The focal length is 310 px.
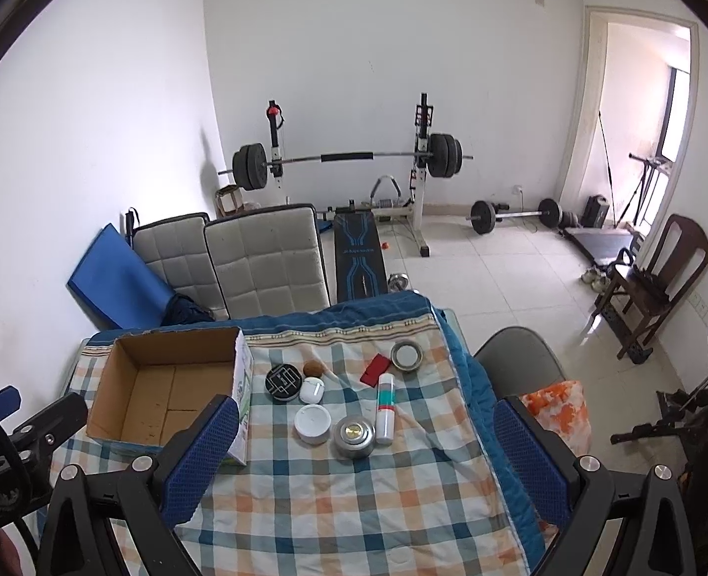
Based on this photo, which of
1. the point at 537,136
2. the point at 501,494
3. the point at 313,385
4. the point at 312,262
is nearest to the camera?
the point at 501,494

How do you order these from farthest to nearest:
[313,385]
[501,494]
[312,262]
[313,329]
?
1. [312,262]
2. [313,329]
3. [313,385]
4. [501,494]

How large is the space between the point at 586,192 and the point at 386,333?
2979mm

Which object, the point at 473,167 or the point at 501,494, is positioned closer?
the point at 501,494

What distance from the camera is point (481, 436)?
44.4cm

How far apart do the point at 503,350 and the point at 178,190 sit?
1.701 metres

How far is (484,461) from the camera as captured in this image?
41.4 cm

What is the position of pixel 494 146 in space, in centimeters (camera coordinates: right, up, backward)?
(114.0, 118.6, -213.1)

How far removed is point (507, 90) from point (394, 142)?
103.7 centimetres

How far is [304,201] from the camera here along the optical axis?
2.350 meters

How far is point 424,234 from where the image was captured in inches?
91.41

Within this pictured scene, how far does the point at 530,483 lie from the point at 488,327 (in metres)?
1.671

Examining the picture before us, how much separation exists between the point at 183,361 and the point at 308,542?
472mm

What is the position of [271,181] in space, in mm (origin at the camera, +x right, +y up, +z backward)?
(-611, 790, -2115)

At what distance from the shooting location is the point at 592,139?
1905mm

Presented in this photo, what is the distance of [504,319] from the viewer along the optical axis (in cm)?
162.7

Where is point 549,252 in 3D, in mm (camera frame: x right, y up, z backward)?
(1614, 326, -2143)

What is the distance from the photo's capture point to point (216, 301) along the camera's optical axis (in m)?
1.167

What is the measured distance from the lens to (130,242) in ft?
3.213

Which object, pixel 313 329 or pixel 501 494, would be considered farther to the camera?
pixel 313 329

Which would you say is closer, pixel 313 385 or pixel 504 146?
pixel 313 385

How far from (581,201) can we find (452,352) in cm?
291.5

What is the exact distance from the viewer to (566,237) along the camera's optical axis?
2.278 m
